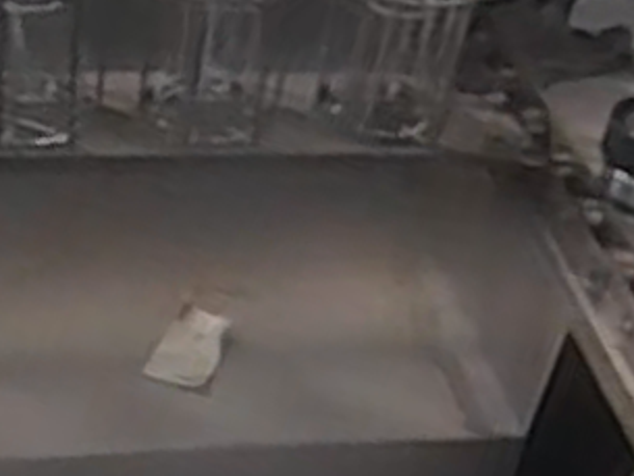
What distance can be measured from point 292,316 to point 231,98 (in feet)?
0.701

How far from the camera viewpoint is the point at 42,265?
108.9 centimetres

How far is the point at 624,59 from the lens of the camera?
3.999 ft

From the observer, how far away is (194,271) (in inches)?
42.77

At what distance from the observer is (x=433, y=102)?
98.2cm

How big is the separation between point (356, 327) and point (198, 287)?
0.389 ft

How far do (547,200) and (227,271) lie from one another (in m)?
0.248

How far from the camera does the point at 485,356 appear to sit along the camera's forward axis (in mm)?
1080

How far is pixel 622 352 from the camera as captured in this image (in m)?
0.891

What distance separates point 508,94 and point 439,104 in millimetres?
97

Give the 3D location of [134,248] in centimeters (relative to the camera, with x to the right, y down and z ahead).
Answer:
(-13.7, 0.8, 110.1)

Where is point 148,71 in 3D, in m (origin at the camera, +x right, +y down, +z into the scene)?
(-0.105, -0.104, 0.923)

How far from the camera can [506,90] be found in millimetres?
1063

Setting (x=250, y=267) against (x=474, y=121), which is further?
(x=250, y=267)

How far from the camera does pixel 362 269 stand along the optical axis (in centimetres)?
111.7

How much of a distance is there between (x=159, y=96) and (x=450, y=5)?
0.187 m

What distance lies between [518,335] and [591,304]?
114 millimetres

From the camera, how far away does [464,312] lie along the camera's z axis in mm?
1107

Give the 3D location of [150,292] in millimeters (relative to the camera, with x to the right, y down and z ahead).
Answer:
(-121, 39, 1073)
